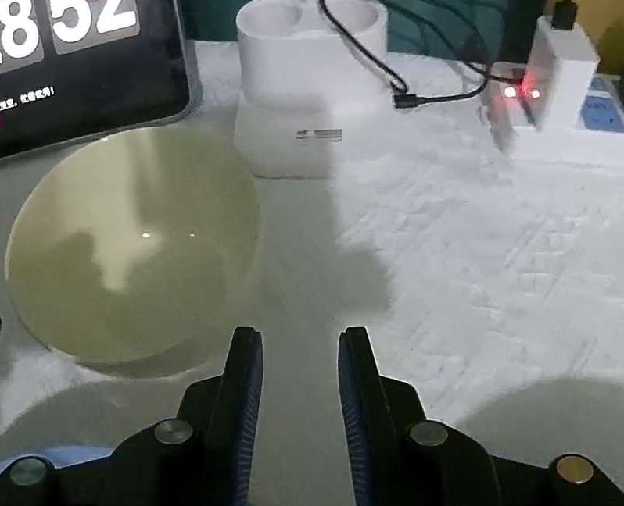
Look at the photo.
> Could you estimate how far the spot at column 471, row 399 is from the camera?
It's about 0.210 m away.
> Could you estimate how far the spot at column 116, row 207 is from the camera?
It's about 0.238 m away.
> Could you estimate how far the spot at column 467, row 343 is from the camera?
It's about 0.225 m away.
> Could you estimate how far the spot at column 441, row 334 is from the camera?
It's about 0.228 m away.
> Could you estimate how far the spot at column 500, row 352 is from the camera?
It's about 0.220 m away.
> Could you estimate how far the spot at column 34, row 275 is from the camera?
It's about 0.194 m away.
